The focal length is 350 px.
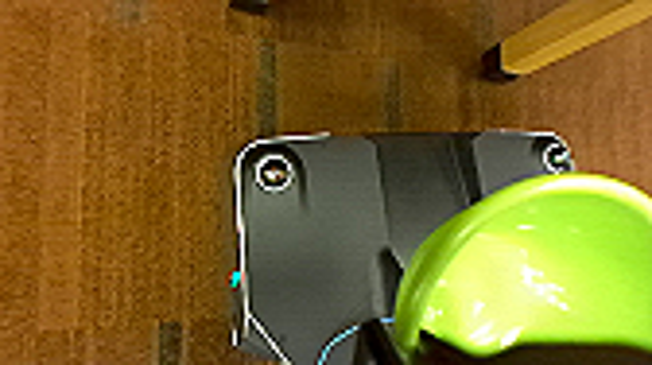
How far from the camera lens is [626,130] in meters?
1.191

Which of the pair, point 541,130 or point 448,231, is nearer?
point 448,231

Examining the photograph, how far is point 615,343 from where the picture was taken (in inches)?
5.25

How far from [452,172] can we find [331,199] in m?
0.257

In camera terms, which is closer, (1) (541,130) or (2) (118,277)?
(2) (118,277)

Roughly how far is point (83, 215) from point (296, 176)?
1.556 feet

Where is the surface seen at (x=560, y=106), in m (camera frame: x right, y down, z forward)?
(0.737, -0.238, 1.103)

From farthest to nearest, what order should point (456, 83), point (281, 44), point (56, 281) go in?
1. point (456, 83)
2. point (281, 44)
3. point (56, 281)

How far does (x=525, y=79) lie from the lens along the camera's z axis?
106.6 centimetres

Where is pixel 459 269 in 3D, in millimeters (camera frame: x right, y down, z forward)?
(57, 37, 151)

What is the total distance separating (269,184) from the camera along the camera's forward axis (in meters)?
0.524

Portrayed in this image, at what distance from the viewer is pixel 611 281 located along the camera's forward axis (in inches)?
5.36

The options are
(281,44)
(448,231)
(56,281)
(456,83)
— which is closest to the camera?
(448,231)

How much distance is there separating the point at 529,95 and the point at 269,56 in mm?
791

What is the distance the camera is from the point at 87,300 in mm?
697

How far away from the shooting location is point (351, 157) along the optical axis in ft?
1.871

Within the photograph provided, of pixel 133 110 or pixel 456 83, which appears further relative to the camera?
pixel 456 83

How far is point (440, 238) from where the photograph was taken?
0.141m

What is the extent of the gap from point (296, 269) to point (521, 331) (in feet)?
1.338

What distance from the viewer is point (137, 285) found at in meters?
0.721

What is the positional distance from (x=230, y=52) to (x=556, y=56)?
2.597 ft

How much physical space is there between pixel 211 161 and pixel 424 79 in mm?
599

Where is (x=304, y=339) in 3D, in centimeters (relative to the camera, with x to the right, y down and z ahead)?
(-3.1, 23.0, 51.4)
